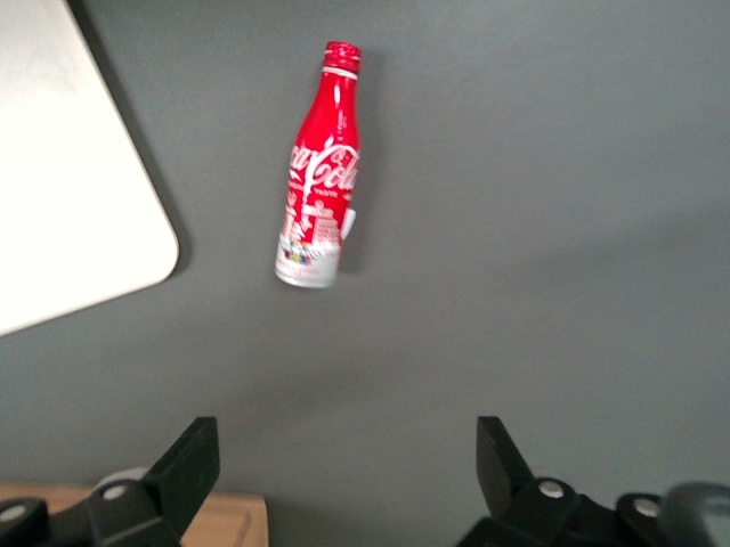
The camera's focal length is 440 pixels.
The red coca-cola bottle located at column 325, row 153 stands 5 cm high.
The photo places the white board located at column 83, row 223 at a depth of 39 cm.
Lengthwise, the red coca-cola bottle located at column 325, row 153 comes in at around 19 cm.
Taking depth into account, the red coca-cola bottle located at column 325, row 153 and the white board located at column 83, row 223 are 23 cm apart.
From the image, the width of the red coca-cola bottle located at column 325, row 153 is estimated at 5 cm.
